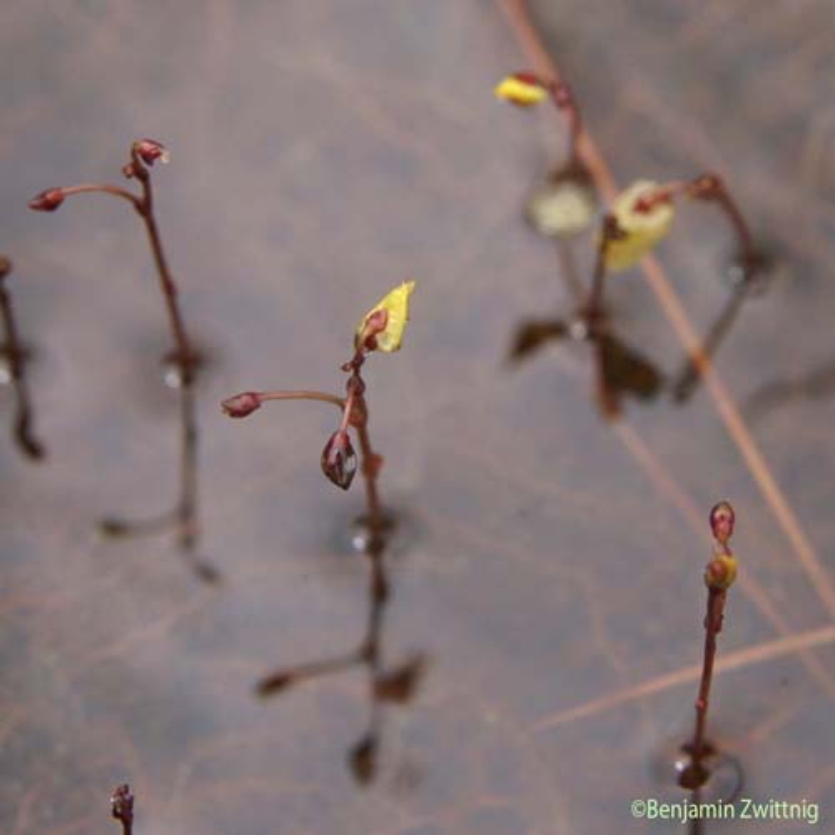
Could you work out the distance between the spot at pixel (441, 87) and the slender red stem located at (707, 670)?
Around 0.086 meters.
Could you work out the distance between the spot at pixel (371, 239) and the yellow flower located at (637, 226)?
Around 0.031 meters.
Could you work out the distance between the reddish flower bud located at (339, 460) and the spot at pixel (643, 610)?
Around 0.042 meters.
The slender red stem located at (707, 670) is how far from the camera?
Maybe 0.288 meters.
